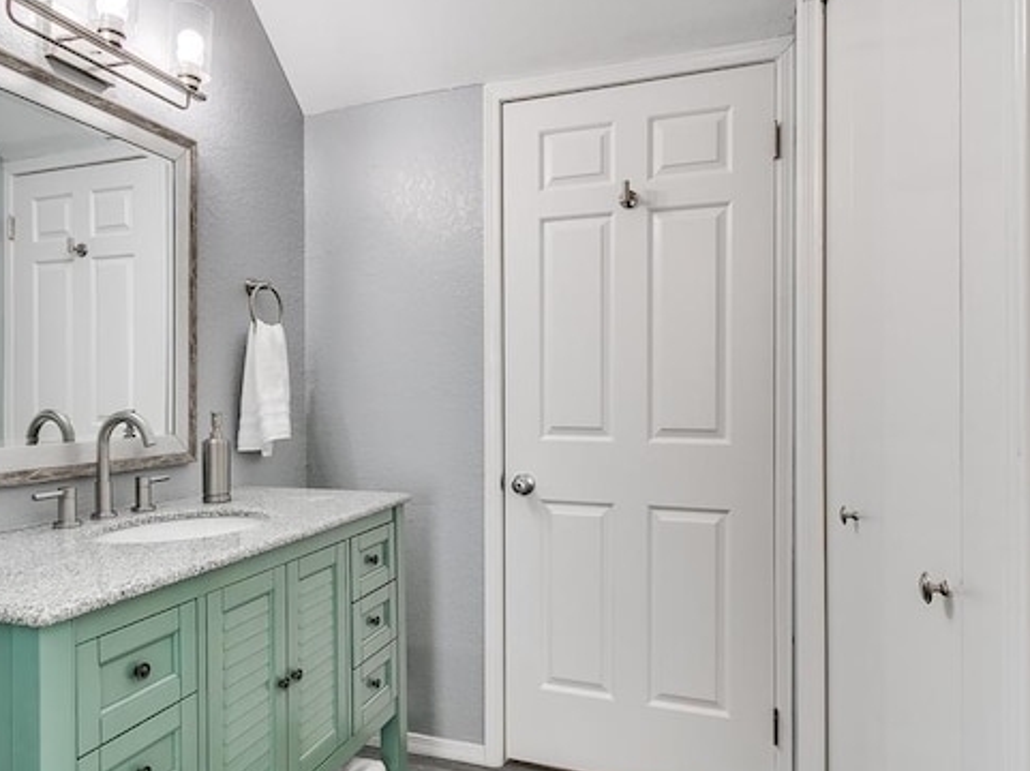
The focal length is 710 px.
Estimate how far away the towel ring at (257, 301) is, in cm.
216.3
